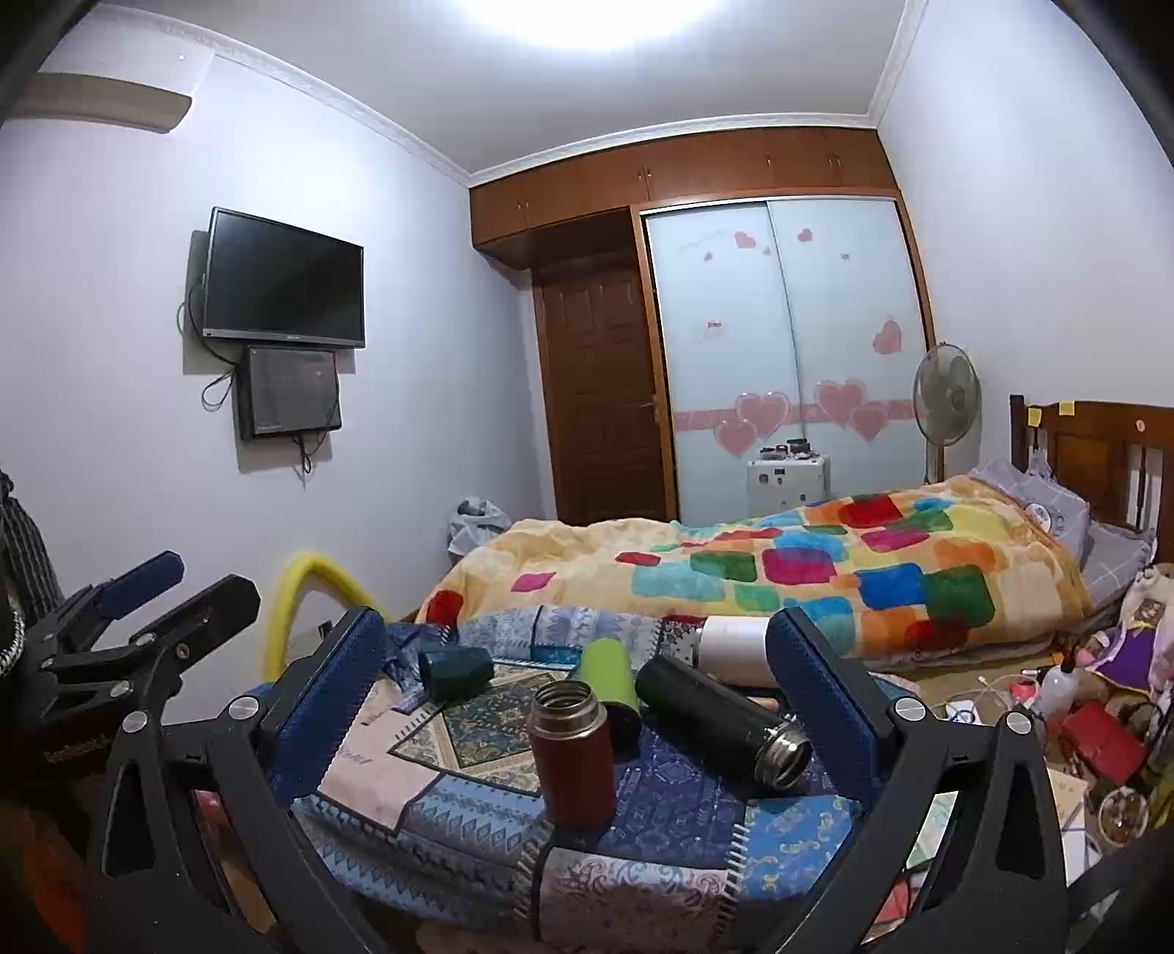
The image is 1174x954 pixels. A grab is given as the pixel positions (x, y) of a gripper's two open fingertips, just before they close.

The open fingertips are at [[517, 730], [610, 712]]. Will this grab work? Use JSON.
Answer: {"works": true}

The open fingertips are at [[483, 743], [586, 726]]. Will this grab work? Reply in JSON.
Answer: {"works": false, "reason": "finger_hits_object"}

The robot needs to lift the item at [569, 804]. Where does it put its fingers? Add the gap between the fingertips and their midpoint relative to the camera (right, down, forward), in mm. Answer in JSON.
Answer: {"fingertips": [[513, 736], [621, 723]], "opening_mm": 80, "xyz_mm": [-5, 178, 297]}

